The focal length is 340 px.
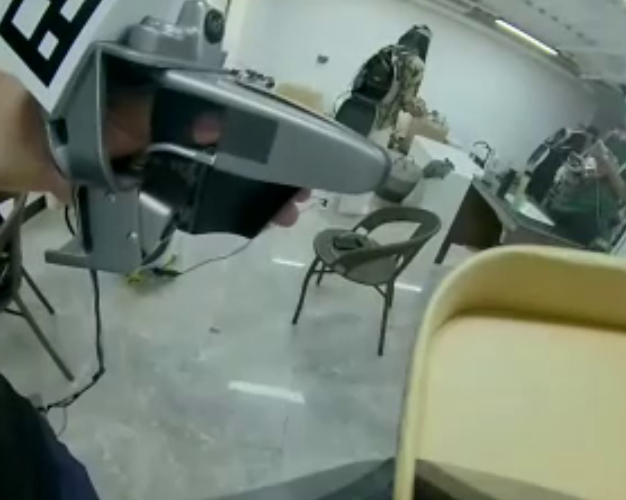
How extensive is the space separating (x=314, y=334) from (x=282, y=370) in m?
0.28

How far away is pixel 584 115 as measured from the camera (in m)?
4.93

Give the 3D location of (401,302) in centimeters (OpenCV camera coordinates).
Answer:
(52.2, 31.2, 196.8)

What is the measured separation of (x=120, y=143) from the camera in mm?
152

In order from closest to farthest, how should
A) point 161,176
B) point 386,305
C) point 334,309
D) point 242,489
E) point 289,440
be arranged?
1. point 161,176
2. point 242,489
3. point 289,440
4. point 386,305
5. point 334,309

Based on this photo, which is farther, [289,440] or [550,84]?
[550,84]

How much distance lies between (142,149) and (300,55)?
638.7 centimetres

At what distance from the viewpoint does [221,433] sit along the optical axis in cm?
110.6

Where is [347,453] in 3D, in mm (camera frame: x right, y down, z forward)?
(96, 735, 1107)

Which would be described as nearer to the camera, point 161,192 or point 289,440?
point 161,192

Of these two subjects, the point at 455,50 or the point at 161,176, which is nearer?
the point at 161,176

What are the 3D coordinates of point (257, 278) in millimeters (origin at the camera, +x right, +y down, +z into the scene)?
(-303, 149, 1908)

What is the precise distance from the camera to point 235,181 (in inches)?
7.30

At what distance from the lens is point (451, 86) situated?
17.705 ft

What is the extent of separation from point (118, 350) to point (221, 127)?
57.59 inches

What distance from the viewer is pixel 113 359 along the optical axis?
4.207 ft

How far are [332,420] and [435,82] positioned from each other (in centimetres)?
586.3

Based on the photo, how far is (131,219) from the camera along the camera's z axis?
0.550 feet

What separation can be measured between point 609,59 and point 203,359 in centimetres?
615.9

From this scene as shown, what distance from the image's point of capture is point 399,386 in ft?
4.62

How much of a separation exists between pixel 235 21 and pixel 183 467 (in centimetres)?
515.5

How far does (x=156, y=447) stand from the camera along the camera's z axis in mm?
1021

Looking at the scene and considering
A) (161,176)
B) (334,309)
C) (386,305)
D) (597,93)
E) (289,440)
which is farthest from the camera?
(597,93)
